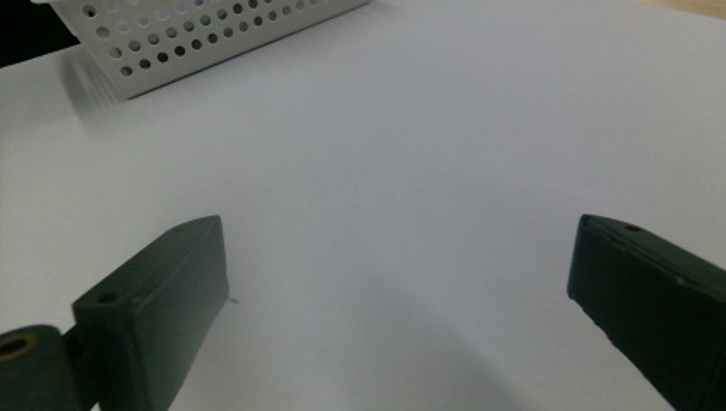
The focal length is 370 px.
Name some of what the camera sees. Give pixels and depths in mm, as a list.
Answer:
- basket [197,35]: 311 mm

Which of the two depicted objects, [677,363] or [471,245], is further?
[471,245]

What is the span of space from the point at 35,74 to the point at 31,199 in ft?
0.726

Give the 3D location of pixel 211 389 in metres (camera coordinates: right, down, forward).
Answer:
(-0.059, 0.072, 0.144)

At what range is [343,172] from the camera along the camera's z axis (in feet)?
0.718

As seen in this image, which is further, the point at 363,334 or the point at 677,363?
the point at 363,334

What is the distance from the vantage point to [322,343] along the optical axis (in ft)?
0.495

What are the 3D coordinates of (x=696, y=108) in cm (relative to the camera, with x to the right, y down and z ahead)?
(19.7, -5.8, 21.8)

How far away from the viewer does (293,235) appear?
0.191 m

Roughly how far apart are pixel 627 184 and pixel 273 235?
18.2cm

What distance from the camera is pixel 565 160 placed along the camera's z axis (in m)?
0.202

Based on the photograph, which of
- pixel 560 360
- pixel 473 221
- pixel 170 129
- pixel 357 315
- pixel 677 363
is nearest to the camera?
pixel 677 363

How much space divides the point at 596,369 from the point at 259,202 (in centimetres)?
17.3

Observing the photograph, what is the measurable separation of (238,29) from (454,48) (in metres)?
0.189

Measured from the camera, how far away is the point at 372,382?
139 mm

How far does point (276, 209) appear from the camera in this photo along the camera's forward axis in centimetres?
20.5

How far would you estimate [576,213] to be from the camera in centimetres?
17.8

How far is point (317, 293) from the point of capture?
0.167 metres
